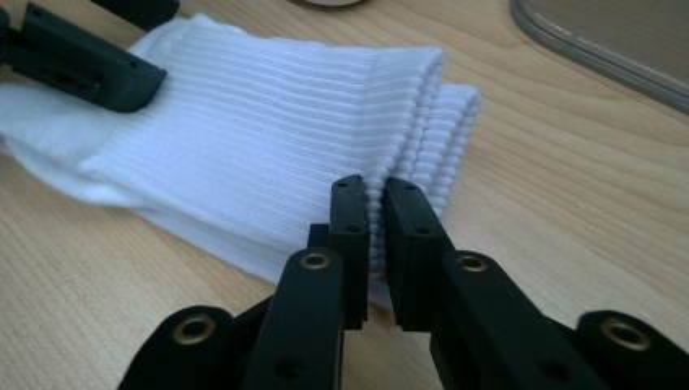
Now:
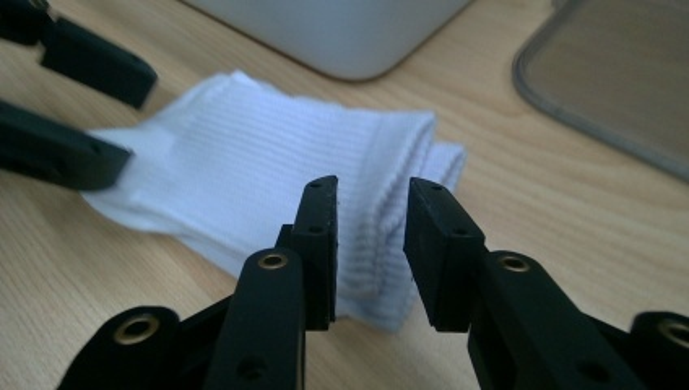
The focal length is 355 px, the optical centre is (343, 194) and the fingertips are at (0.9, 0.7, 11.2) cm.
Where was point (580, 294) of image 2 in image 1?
[573, 235]
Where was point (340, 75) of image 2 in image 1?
[314, 1]
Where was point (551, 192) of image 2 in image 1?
[547, 128]
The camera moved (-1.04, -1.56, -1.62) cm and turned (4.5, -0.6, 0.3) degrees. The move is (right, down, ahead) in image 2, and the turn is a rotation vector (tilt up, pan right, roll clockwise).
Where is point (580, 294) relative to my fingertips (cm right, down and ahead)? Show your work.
Match in image 1: (573, 235)
Lens distortion: small
Corrected for the turn = (573, 235) rotated by (-4.5, 0.6, -0.3) degrees = (581, 263)
Shift in y = 263 - 294 = -31 px
Pixels from centre = 263 - 194 = 69 px
Depth = (focal length × move down - pixels from centre × move ahead) / shift = (355 × (-1.56) - 69 × (-1.62)) / (-31) = (-553.8 - (-111.78)) / (-31) = -442.02 / (-31) = 14.3 cm
Right of the camera ≈ 9.7 cm
Down from the camera ≈ 4.1 cm
Offset = (right, down, depth) - fingertips = (9.7, 4.1, 14.3) - (0.9, 0.7, 11.2) = (8.8, 3.4, 3.1) cm
Between the fingers? no
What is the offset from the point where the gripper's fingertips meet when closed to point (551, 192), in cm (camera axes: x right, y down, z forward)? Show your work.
Match in image 1: (547, 128)
Lens distortion: small
Corrected for the turn = (547, 128) rotated by (-4.5, 0.6, -0.3) degrees = (549, 155)
Shift in y = 155 - 192 = -37 px
Pixels from centre = 155 - 194 = -39 px
Depth = (focal length × move down - pixels from centre × move ahead) / shift = (355 × (-1.56) - (-39) × (-1.62)) / (-37) = (-553.8 - 63.18) / (-37) = -616.98 / (-37) = 16.7 cm
Right of the camera = (x - centre x) × depth / focal length = (551 - 343) × 16.7 / 355 = 9.8 cm
Down from the camera = (y - centre y) × depth / focal length = (192 - 194) × 16.7 / 355 = -0.1 cm
Offset = (right, down, depth) - fingertips = (9.8, -0.1, 16.7) - (0.9, 0.7, 11.2) = (8.9, -0.8, 5.5) cm
Between the fingers? no
